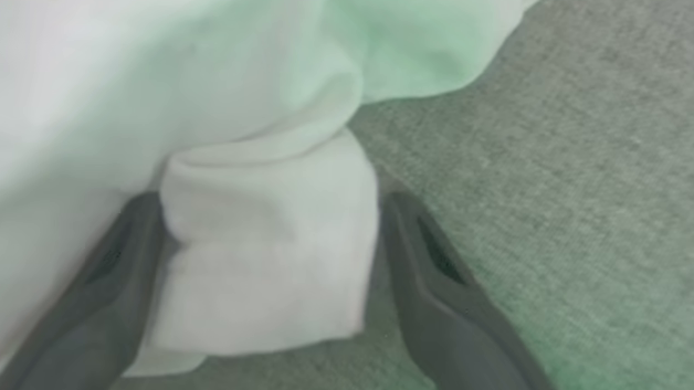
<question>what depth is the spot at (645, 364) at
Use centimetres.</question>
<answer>Roughly 10 centimeters from the viewpoint.</answer>
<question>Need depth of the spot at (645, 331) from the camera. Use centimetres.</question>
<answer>It's roughly 10 centimeters from the lens.</answer>
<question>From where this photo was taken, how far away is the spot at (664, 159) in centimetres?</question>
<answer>Maybe 11 centimeters.</answer>
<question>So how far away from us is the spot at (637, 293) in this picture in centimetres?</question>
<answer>I'd estimate 10 centimeters.</answer>
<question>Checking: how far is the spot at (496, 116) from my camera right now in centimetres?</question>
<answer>Its depth is about 11 centimeters.</answer>
